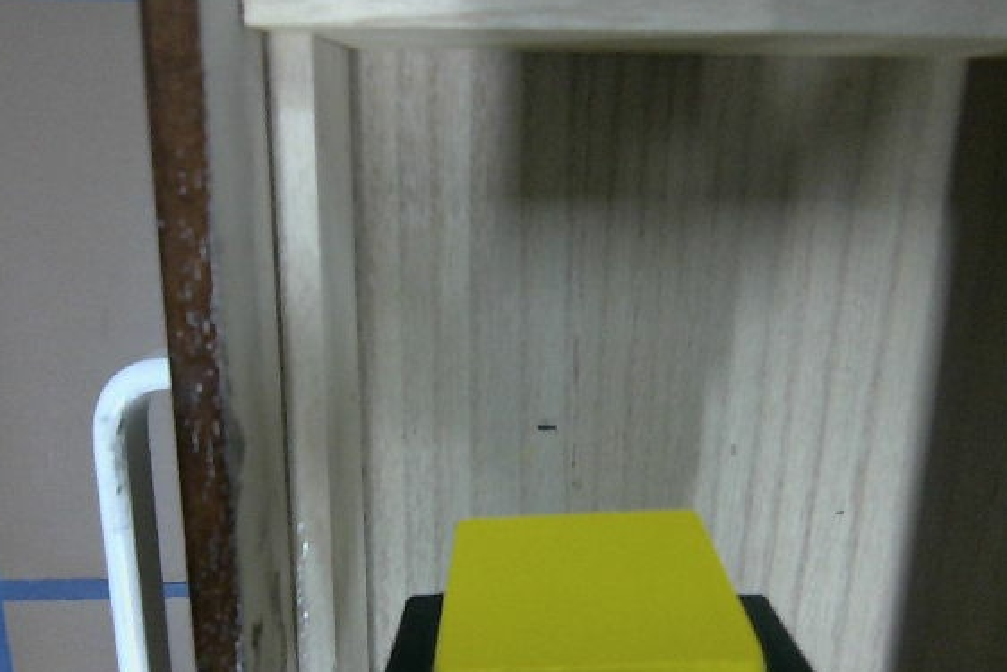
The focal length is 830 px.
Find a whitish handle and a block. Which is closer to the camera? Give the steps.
Whitish handle: at (120, 554), depth ≈ 19.0 cm
Block: at (599, 653), depth ≈ 12.8 cm
Compare the depths: 12.8 < 19.0
Answer: block
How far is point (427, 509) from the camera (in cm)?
23.1
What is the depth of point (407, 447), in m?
0.23
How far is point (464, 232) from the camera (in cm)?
21.1
